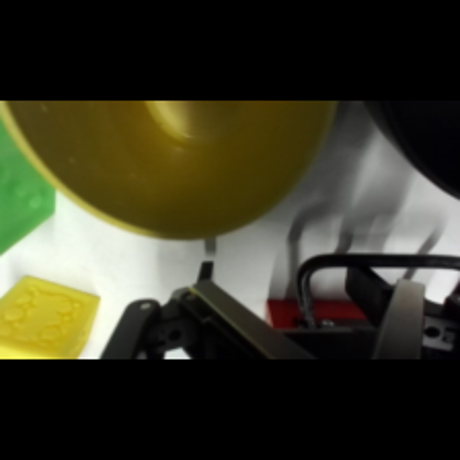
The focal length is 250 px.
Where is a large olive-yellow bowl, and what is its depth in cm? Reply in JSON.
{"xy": [175, 165], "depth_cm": 11.5}
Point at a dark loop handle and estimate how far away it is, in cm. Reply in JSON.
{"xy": [343, 265], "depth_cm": 13.6}
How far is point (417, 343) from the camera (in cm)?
7.1
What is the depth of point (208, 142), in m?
0.134
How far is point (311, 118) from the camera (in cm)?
6.8
